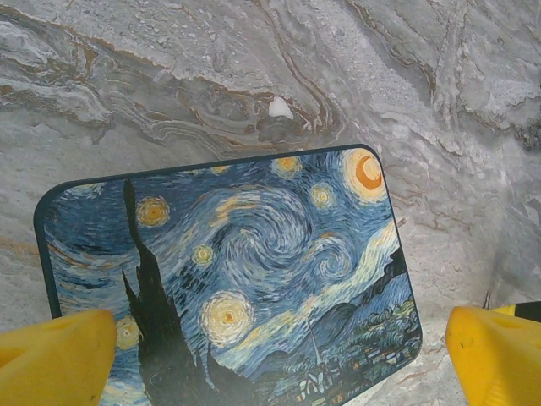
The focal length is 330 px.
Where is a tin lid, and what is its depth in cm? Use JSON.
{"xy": [254, 271], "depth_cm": 15.2}
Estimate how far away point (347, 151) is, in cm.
18.7
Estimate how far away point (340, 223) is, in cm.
17.8
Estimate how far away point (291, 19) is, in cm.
28.1
